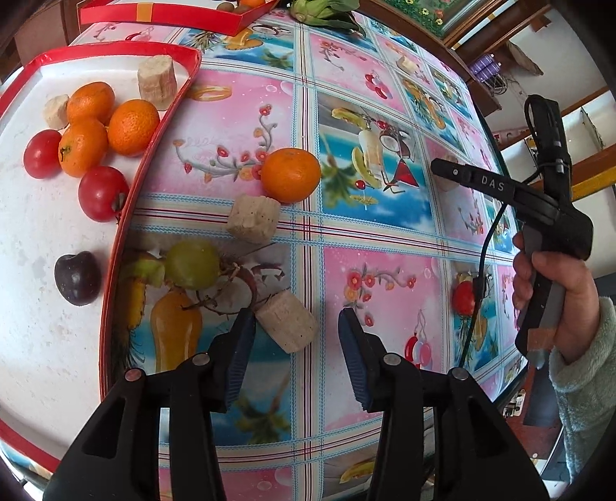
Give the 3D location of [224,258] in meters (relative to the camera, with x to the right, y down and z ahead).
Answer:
(-0.040, 0.003, 0.129)

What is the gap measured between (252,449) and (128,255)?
0.136 m

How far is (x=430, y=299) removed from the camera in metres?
0.180

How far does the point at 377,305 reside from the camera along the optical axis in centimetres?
15.8

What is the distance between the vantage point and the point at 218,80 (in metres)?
0.152

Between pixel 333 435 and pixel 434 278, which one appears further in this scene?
pixel 434 278

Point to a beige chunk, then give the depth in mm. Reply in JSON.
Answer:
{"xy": [287, 325], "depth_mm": 120}

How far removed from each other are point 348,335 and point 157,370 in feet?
0.335

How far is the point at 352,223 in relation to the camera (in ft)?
0.541

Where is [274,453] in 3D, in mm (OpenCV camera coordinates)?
(-13, 126, 109)

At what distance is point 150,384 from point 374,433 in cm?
15.9

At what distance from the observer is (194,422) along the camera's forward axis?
4.7 cm

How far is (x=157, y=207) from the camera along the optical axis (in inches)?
4.74

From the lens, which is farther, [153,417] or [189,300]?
[189,300]

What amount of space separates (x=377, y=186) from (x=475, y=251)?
16.7 cm

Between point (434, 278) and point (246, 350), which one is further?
point (434, 278)

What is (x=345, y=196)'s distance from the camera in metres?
0.168

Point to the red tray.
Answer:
[71,343]

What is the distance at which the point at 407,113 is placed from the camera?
235mm
